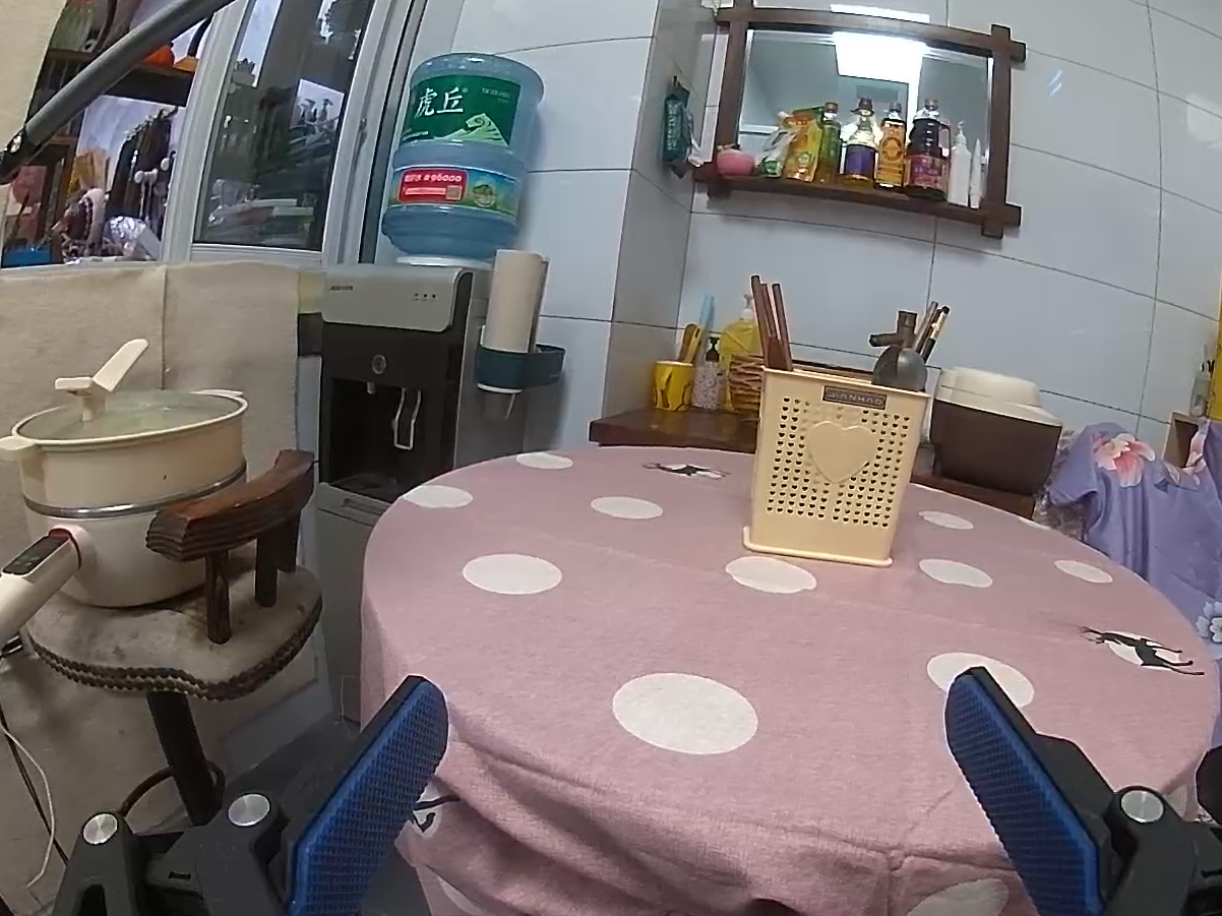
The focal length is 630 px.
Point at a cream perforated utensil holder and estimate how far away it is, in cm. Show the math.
Pixel: (838, 443)
Opposite edges: (757, 457), (910, 477)
Apparent span = sqrt((910 - 757)^2 + (477 - 457)^2) = 154 px
Real span: about 13.4 cm
Depth = focal length * real span / apparent span = 630 * 13.4 / 154 = 54.8 cm
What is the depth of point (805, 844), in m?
0.214
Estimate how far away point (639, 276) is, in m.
1.225
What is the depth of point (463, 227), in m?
0.962
